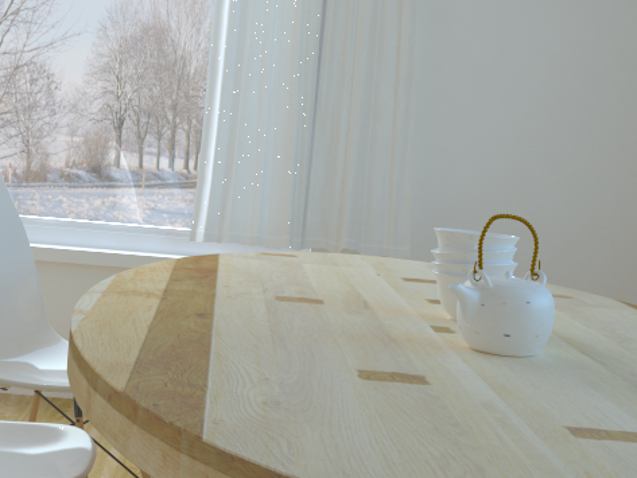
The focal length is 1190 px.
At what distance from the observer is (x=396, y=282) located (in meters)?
2.65

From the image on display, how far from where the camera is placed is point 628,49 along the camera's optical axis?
4.40m

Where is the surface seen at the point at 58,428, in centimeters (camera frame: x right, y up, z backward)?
(-47, -34, -215)

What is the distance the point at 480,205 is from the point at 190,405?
3.17 m

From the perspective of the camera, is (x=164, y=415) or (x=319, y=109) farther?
(x=319, y=109)

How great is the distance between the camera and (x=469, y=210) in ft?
14.5

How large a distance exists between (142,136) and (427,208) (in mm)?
1084

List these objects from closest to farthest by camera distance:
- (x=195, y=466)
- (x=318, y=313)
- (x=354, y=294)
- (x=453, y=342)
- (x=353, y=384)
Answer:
1. (x=195, y=466)
2. (x=353, y=384)
3. (x=453, y=342)
4. (x=318, y=313)
5. (x=354, y=294)

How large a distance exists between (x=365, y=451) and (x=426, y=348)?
0.64 m

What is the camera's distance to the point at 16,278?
2.84m

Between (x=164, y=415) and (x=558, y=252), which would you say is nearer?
(x=164, y=415)

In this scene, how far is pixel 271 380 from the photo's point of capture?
59.8 inches

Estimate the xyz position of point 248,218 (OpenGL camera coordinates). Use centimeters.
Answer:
(-25, 7, -424)

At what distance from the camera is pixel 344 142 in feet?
14.0

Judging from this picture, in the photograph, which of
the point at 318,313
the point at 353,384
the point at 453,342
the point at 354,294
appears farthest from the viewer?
the point at 354,294

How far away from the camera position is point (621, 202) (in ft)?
14.6

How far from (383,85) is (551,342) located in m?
2.38

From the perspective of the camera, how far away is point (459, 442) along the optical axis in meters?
1.30

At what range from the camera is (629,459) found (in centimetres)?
130

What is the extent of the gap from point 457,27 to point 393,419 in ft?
10.3

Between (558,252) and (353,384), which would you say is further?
(558,252)

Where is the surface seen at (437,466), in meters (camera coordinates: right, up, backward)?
(0.11, -0.22, -1.20)

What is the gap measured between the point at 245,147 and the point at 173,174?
35cm
